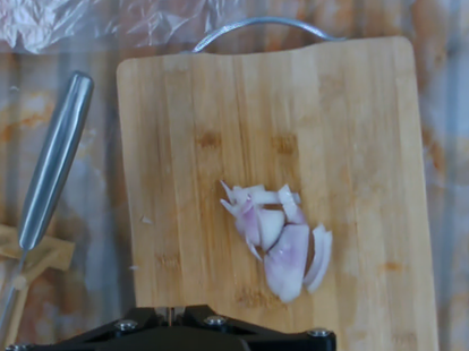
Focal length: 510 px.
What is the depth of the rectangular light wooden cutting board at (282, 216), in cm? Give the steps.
True size: about 23.3 cm
Edge pixels: (132, 230), (425, 204)
Size in the image = sqrt((425 - 132)^2 + (230 - 204)^2) = 294 px
Distance = focal length * true size / size in the image = 510 * 23.3 / 294 = 40.4 cm
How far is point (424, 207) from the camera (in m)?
0.407
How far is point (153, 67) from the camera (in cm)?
40.4
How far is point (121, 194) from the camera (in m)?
0.422
